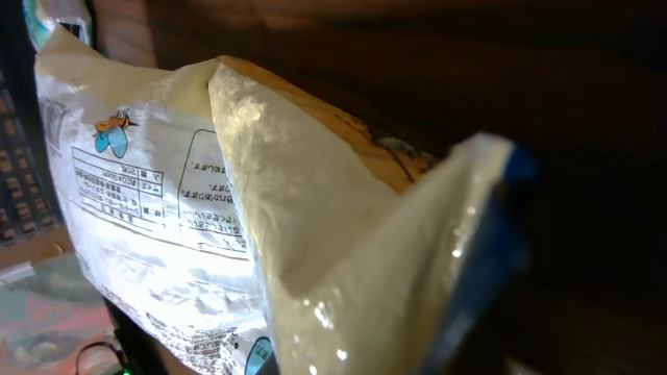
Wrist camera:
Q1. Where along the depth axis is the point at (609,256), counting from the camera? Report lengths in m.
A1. Its depth is about 0.056 m.

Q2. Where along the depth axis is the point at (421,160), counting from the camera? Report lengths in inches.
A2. It's roughly 2.9 in from the lens.

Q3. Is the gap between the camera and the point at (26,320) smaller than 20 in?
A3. nope

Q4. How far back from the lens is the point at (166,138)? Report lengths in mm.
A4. Approximately 105 mm.

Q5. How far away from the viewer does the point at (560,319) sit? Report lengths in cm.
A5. Roughly 6.5 cm from the viewpoint.

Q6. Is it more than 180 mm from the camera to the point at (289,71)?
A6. nope

